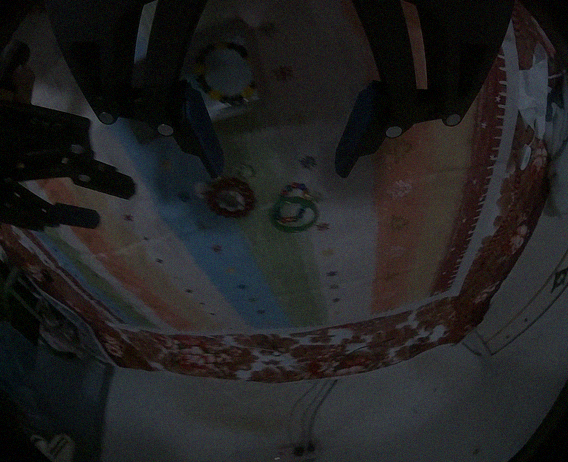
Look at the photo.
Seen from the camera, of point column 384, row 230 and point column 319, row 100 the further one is point column 384, row 230.
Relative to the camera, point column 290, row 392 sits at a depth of 763 mm.
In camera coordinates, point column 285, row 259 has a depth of 397 mm.
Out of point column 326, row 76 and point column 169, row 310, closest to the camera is point column 326, row 76.
